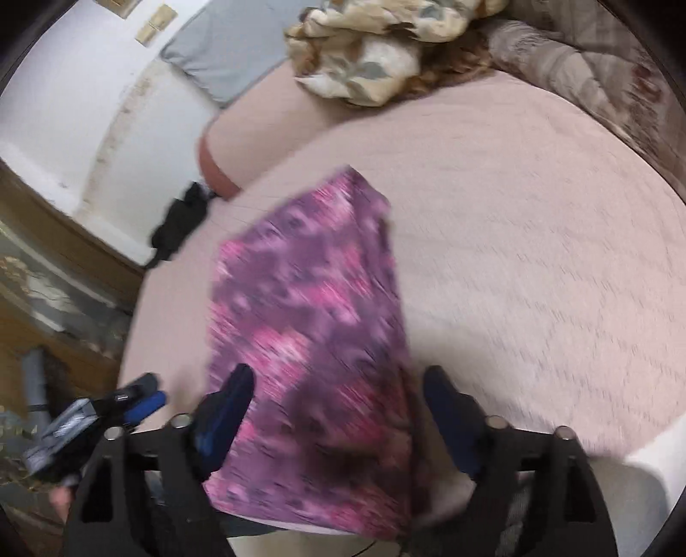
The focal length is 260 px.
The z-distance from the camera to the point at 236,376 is 10.2 centimeters.
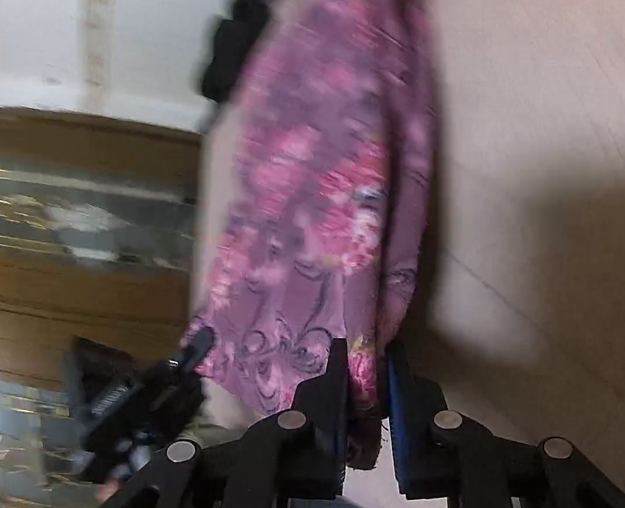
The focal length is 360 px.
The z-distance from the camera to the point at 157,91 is 119.3 centimeters.
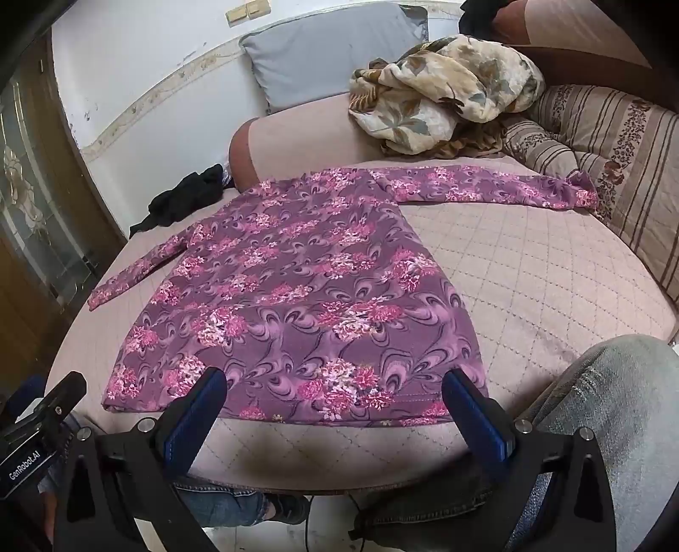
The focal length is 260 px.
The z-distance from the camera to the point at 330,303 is 25.7 centimeters.
